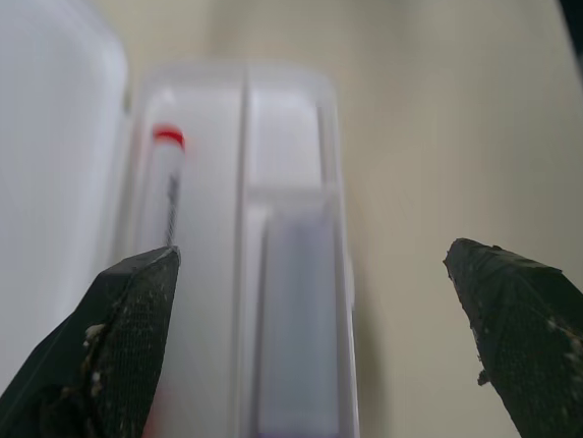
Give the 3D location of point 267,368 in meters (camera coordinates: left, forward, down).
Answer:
(0.009, 0.141, 0.053)

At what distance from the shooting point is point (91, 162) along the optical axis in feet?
0.483

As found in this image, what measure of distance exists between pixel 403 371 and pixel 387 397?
0.44 inches

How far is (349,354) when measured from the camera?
143 mm

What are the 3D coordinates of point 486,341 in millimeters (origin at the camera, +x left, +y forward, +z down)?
(-41, 85, 26)

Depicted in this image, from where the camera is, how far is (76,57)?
0.470 feet

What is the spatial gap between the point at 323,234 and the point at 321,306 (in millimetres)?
29

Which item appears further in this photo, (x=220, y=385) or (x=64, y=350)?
(x=220, y=385)

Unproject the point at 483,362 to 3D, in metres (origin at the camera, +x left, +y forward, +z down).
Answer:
(-0.041, 0.086, 0.031)

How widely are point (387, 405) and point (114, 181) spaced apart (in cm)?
13.0

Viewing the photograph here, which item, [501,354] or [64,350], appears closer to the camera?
[64,350]

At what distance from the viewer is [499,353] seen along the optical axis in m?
0.080

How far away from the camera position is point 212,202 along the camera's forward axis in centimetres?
16.4

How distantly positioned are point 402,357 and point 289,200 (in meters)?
0.075

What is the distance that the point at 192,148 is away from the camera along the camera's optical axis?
0.567ft

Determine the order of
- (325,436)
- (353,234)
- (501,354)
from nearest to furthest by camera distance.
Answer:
(501,354) < (325,436) < (353,234)

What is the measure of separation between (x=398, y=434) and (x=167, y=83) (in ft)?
0.565

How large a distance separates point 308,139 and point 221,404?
0.113 m

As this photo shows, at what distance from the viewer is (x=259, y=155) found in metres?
0.175

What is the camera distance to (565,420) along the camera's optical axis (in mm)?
63

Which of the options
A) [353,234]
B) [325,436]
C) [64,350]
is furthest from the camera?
[353,234]

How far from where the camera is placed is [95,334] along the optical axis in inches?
2.43

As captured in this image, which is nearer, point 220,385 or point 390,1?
point 220,385
